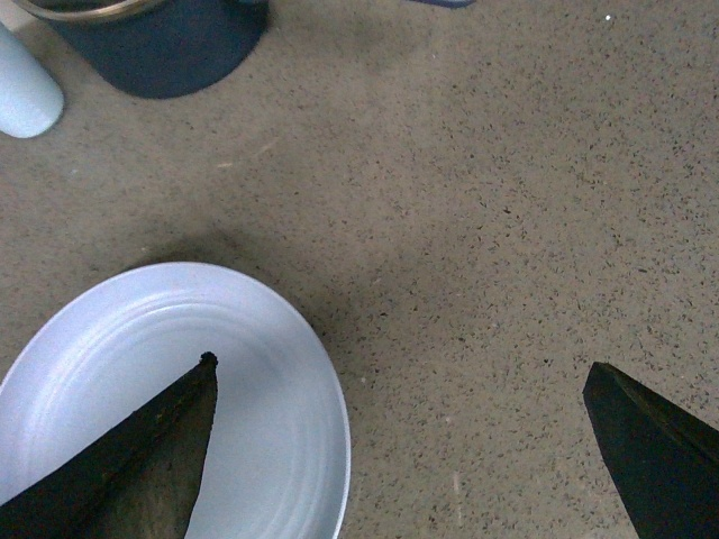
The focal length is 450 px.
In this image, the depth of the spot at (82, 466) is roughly 7 cm.
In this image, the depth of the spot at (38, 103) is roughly 34 cm.
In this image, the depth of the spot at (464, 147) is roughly 31 cm.
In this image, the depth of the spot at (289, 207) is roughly 31 cm.
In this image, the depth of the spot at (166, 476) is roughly 8 cm.
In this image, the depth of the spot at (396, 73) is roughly 33 cm.
